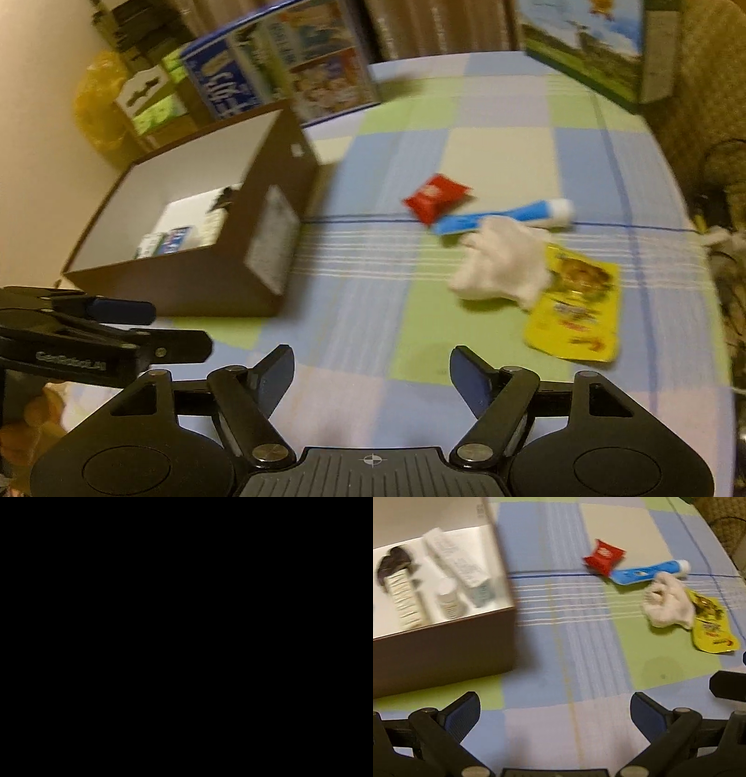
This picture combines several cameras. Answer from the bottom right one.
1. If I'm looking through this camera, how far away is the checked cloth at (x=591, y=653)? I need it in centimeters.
It's 31.5cm away.
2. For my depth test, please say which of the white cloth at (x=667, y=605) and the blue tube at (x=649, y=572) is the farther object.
The blue tube is more distant.
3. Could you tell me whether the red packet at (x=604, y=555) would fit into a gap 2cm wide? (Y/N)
N
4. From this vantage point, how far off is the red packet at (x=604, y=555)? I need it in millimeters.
Looks like 365mm.
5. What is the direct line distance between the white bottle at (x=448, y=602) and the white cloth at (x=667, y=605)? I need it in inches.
They're about 10.1in apart.
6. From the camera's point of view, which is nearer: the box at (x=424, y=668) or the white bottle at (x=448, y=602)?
The box is in front.
